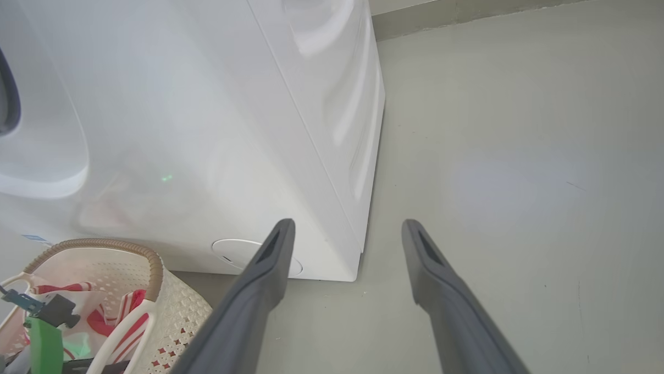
Operator: Where along the depth axis is pixel <432, 361>, counting from the camera?
Robot: 275 millimetres
Operator: does pixel <395, 270> sit closer to the lens than pixel <478, 151> does
Return a boolean.
Robot: True
Operator: does pixel <420, 259> sit further than 48 millimetres away from the lens
Return a boolean.
Robot: True
